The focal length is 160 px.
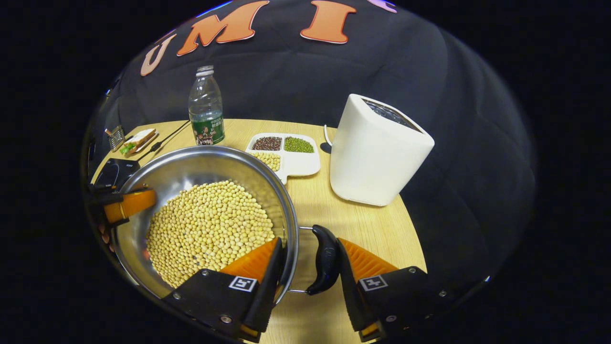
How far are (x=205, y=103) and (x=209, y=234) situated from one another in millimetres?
208

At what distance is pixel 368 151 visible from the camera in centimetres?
17.3

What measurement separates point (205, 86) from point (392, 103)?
0.565 meters

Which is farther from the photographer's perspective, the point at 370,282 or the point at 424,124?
the point at 424,124

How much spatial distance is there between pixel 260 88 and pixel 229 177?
16.08 inches

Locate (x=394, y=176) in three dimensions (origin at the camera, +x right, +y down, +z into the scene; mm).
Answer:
(125, -16, 189)

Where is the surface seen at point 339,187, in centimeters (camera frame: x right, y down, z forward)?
(5.3, 0.1, 22.0)

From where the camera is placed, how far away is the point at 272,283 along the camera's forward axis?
3.09 inches

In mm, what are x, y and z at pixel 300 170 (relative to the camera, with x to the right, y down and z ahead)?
(-3, -31, 265)

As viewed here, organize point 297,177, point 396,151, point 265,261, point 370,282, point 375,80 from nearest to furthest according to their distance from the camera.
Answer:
point 370,282 < point 265,261 < point 396,151 < point 297,177 < point 375,80

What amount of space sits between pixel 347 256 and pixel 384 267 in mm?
30

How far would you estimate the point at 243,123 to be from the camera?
0.421 metres

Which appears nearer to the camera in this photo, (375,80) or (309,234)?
(309,234)

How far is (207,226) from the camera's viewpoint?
0.169 metres

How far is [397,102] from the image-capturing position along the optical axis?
0.412 meters

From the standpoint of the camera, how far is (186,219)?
0.169 metres

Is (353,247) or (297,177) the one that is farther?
(297,177)

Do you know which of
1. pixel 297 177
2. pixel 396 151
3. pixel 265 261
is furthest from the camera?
pixel 297 177

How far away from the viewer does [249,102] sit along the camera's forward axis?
17.92 inches

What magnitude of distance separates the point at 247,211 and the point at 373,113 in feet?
0.680

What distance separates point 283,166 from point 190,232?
191mm

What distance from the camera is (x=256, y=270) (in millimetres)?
84

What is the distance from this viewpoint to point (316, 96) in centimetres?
44.2
